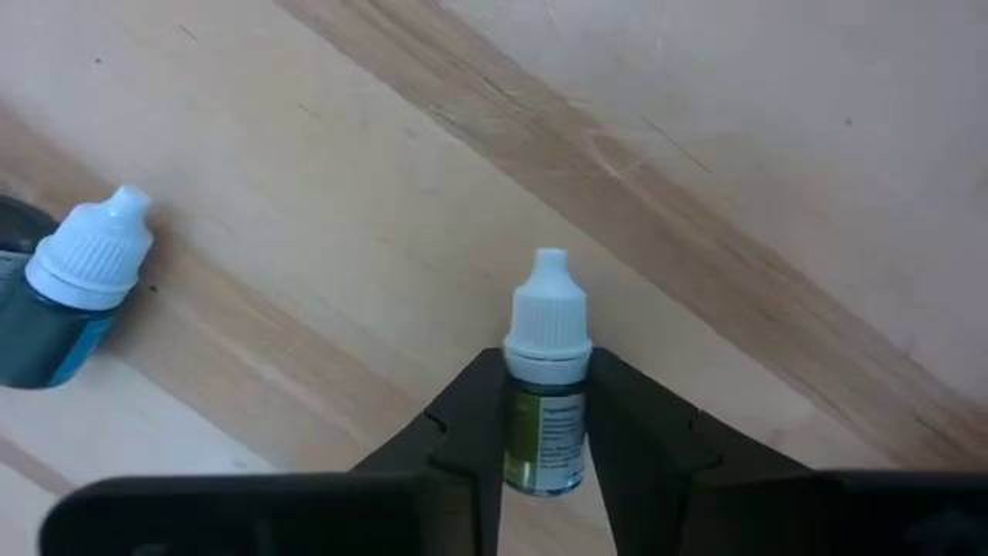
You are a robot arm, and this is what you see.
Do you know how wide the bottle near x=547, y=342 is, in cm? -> Maybe 1.5 centimetres.
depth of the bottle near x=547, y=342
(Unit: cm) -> 9.4 centimetres or so.
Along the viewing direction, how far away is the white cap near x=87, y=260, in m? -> Close to 0.100 metres.
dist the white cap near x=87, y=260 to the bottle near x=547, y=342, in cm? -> approx 9.3 centimetres
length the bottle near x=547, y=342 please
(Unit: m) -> 0.048 metres or so.
